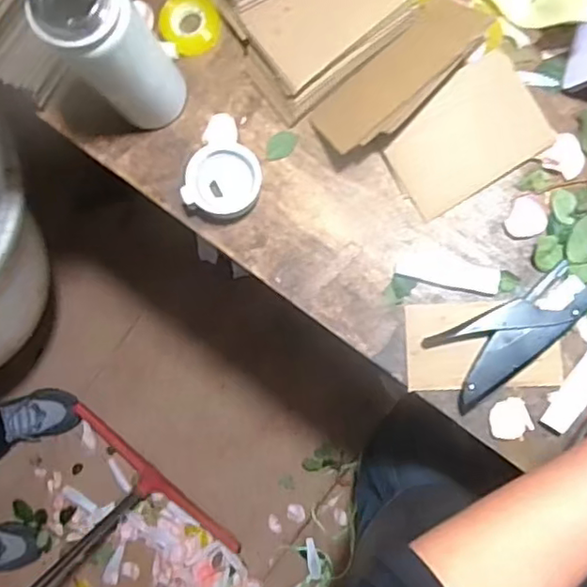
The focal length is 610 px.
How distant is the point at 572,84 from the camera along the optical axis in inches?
21.51

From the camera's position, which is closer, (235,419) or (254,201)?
(254,201)

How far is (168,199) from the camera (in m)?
0.605

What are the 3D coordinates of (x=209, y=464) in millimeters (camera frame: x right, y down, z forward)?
(-190, 391, 1383)

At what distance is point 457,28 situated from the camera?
1.897 ft

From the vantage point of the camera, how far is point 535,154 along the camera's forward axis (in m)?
0.558

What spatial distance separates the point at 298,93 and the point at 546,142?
23.2 cm

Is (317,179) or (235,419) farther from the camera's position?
(235,419)

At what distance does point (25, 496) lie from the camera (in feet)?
4.645

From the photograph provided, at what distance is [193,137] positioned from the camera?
0.613 m

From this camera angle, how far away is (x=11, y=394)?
1.407 meters

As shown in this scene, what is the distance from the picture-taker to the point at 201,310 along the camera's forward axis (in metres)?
1.393

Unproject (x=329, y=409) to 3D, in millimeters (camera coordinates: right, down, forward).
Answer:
(80, 257, 1337)

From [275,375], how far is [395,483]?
1.784ft

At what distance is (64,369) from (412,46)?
3.736 ft

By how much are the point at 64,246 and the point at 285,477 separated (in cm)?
73.0

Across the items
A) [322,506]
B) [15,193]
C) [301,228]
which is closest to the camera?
[301,228]

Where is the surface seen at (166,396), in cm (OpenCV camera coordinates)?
(-29.2, 23.9, 140.8)

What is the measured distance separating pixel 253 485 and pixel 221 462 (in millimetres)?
89

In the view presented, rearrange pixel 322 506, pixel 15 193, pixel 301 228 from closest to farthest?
1. pixel 301 228
2. pixel 15 193
3. pixel 322 506

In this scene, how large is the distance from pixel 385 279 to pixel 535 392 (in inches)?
6.69

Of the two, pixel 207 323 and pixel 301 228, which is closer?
pixel 301 228

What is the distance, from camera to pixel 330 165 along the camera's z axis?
58.7 cm
